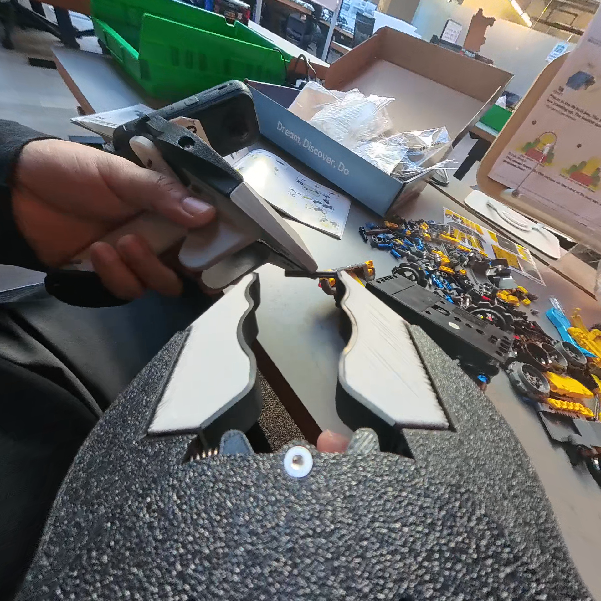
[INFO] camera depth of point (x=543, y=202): 455 millimetres
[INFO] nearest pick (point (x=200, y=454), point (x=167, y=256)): point (x=200, y=454)
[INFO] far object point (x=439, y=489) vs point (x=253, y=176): point (x=253, y=176)
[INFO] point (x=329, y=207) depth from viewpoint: 375 millimetres
